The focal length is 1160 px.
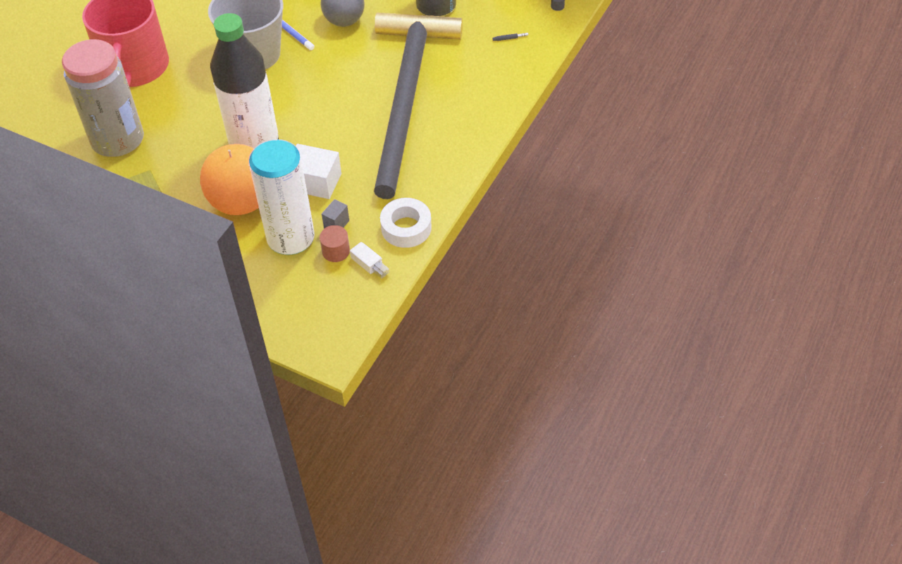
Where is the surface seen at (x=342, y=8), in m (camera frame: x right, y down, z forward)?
(-0.138, -0.345, 1.471)

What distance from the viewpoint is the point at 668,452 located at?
5.970 feet

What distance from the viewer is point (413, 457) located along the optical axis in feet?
5.983

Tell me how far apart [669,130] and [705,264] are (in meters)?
0.328

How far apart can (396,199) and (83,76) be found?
0.368 meters

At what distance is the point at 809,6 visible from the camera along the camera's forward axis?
8.027ft

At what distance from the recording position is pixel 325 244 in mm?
1260

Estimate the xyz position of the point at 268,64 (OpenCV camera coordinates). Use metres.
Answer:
(-0.230, -0.273, 1.462)

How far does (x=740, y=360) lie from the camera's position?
1.919 m

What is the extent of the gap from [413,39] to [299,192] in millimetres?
337

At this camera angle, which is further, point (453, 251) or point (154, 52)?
point (453, 251)

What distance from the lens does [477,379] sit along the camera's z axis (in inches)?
75.09

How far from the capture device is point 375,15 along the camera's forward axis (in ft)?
4.872

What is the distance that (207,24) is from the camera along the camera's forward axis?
152.1cm

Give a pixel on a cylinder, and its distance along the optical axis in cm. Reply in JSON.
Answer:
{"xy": [335, 243], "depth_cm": 126.1}

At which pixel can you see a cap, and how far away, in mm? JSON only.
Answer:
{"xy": [557, 5], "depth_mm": 1515}

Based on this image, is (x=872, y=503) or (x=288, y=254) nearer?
(x=288, y=254)

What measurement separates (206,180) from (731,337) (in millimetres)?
1017
